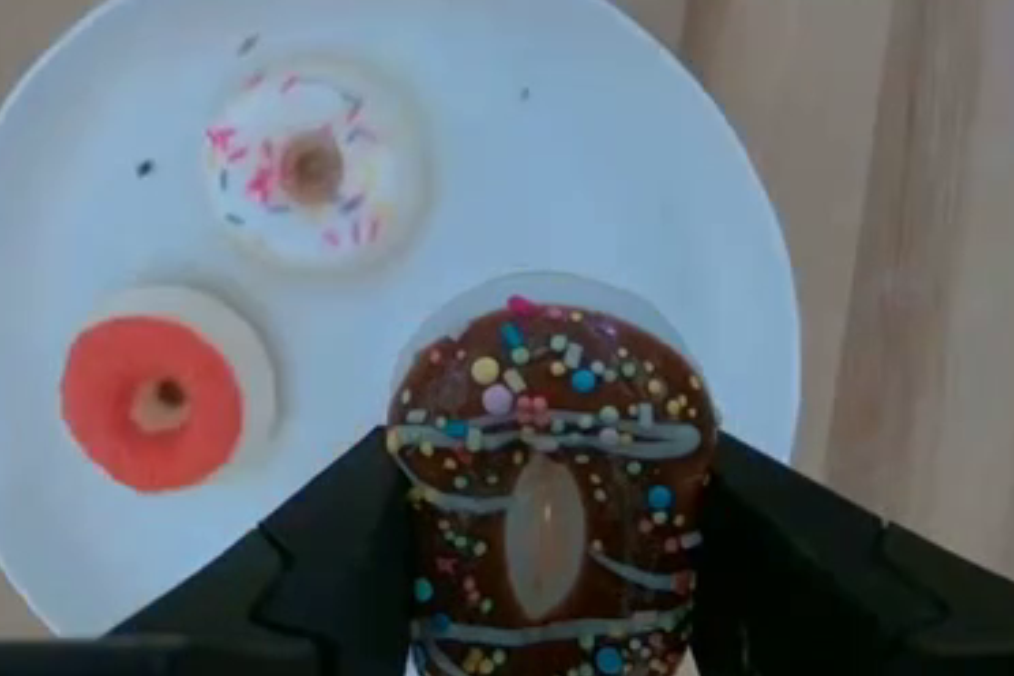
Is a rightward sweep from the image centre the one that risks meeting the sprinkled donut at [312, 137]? no
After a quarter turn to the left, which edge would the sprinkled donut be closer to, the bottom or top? bottom
